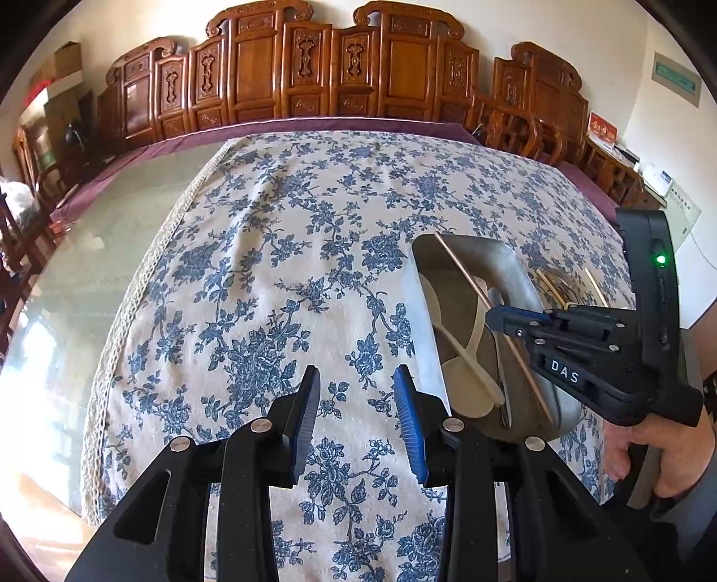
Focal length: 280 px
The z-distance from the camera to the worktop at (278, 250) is 31.4 cm.
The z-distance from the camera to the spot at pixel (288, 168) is 44.5 cm.
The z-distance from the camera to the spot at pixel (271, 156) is 48.0 cm.
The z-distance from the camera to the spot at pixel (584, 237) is 40.5 cm.
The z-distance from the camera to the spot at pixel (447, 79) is 93.0 cm.
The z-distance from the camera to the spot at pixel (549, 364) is 12.8 cm.
